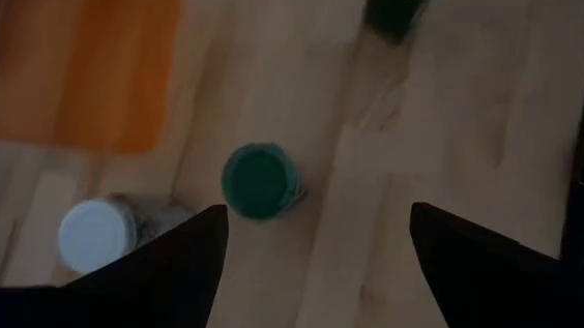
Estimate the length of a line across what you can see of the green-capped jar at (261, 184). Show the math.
Physical size ≈ 4.6 cm
Endpoints: (234, 151), (284, 212)
Size in the image = sqrt((284 - 234)^2 + (212 - 151)^2) = 79 px
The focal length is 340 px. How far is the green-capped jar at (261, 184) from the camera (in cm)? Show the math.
Distance = focal length * physical size / size in the image = 340 * 4.6 / 79 = 19.8 cm
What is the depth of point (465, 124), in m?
0.29
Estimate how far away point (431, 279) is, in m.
0.09
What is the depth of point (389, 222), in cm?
28.8
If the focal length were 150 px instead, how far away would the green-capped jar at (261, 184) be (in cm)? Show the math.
Distance = focal length * physical size / size in the image = 150 * 4.6 / 79 = 8.7 cm
